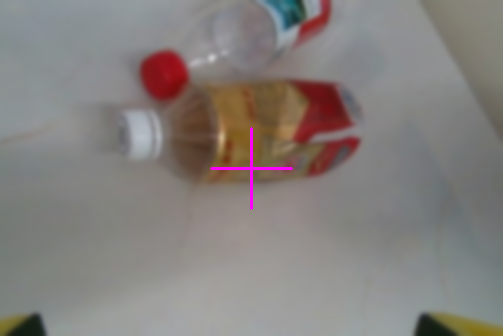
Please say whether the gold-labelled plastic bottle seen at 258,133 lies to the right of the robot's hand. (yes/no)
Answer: yes
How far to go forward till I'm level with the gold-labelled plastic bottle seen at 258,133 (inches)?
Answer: 6.4
